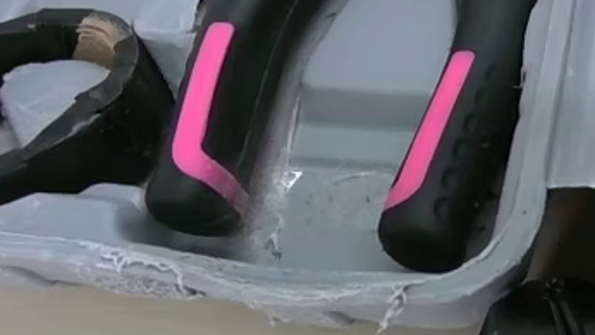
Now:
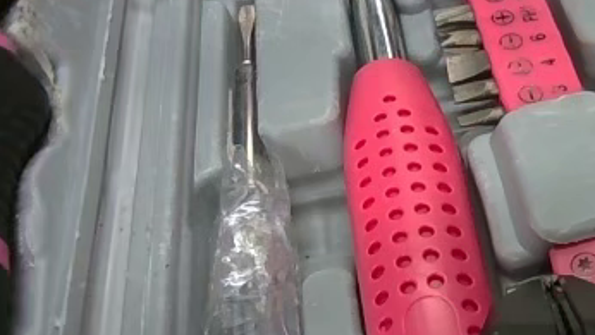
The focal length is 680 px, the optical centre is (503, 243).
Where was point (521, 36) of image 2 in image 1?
out of view
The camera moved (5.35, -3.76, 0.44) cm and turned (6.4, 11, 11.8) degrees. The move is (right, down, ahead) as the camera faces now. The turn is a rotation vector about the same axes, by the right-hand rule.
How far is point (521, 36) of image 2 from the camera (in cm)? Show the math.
Same point in image 1: out of view, so can't triangulate
Depth by eye ~ 14.1 cm
